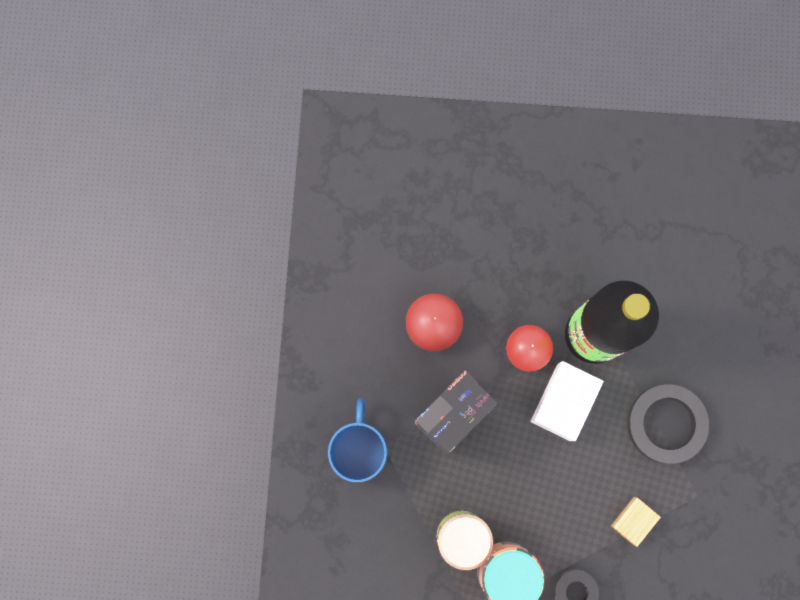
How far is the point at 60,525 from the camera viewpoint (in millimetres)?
2190

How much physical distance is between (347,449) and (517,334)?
301 millimetres

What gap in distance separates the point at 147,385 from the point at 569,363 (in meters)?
0.982

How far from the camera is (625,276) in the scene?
1.639 m

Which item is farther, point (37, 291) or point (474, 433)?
point (37, 291)

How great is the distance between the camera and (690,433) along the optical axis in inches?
63.10

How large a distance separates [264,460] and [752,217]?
107.7 centimetres

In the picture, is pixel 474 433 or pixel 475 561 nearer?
pixel 475 561

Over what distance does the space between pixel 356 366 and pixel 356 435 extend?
0.102 metres

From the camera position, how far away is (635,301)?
4.329 feet

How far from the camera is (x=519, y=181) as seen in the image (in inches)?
65.39

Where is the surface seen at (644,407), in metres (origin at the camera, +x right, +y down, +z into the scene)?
(0.356, 0.156, 1.587)

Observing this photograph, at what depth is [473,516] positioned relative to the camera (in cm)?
148.5

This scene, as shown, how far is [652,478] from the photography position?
159.6 cm

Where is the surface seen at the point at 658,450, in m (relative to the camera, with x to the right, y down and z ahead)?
(0.374, 0.218, 1.578)

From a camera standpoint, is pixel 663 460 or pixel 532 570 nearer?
pixel 532 570

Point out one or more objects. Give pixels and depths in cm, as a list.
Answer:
- jar (511,573): 145.1 cm
- bottle (612,322): 136.2 cm

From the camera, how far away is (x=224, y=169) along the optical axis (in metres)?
2.291
